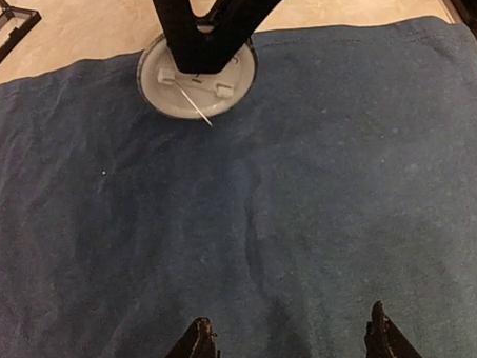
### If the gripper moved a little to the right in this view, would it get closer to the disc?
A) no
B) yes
A

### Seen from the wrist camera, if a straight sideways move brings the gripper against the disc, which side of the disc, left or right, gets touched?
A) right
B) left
A

